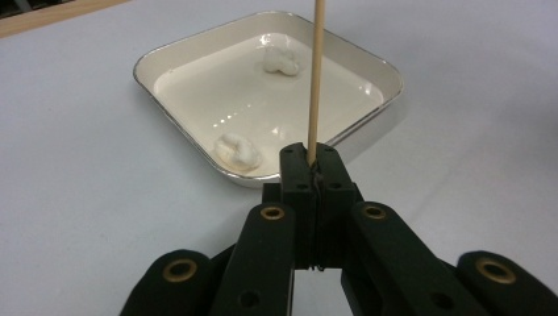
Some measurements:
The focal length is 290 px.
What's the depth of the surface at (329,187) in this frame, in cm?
7.7

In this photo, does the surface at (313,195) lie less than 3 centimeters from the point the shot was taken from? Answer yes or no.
no

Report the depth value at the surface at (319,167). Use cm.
8.8

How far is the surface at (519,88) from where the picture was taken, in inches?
8.9

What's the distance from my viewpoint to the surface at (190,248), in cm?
13.7

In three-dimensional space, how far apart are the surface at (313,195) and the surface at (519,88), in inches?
9.6

